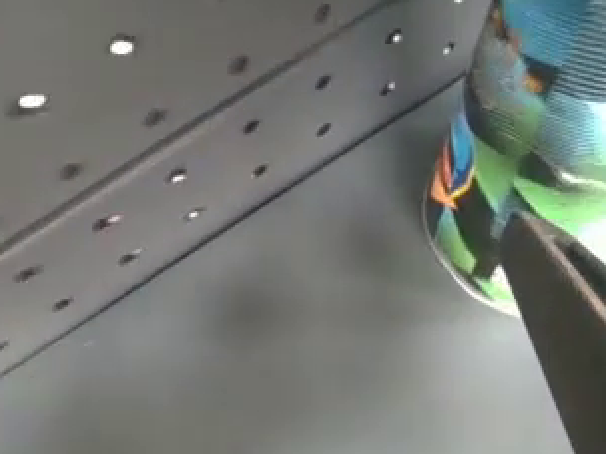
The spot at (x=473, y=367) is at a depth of 20 centimeters.
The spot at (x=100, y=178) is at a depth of 16 centimeters.
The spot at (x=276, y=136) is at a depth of 20 centimeters.
